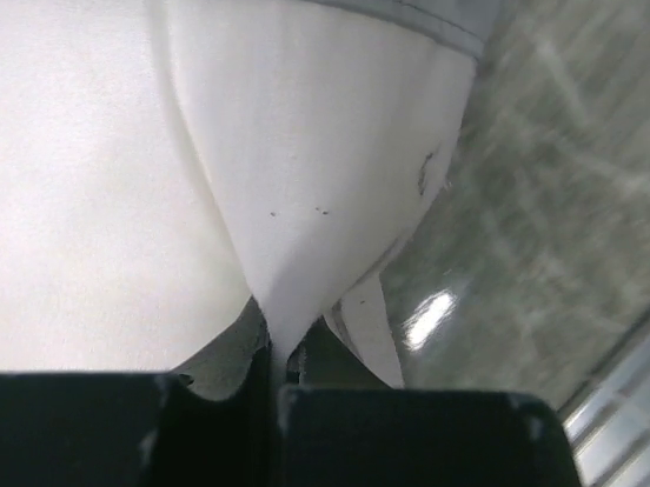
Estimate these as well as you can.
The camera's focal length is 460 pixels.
What is the Euclidean distance between the spot at [280, 39] and the spot at [27, 329] in cm? No need to be exact. Leave out the unit.
Answer:
21
Could you check which is nearer to the camera, the spot at [353, 17] or the spot at [604, 302]?
Answer:
spot at [353, 17]
Along the viewing direction, how far away is the spot at [27, 329] in cm? No need to be exact. Leave out the unit.
Answer:
24
Check: the spot at [180, 325] nearer than 50 centimetres to camera?
Answer:
yes
What is the Euclidean distance between the spot at [229, 345] and the spot at [180, 325] in cm? No need to be exact. Leave out the unit.
Answer:
16
Of the spot at [278, 80] and the spot at [229, 345], which is a longer way from the camera?
Answer:
spot at [278, 80]
From the camera, how far is the spot at [280, 39] in cm? No need to be exact. Leave out the unit.
Answer:
23
